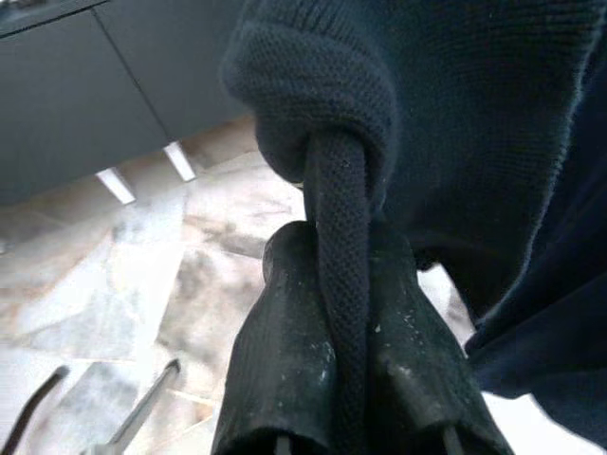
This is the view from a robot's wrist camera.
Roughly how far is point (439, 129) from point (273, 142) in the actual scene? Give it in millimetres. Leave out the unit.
44
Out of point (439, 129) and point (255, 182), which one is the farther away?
point (255, 182)
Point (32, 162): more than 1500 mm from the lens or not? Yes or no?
no
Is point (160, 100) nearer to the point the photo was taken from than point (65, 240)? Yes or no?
yes
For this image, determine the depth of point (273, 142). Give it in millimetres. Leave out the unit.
70
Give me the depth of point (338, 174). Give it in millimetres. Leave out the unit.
61
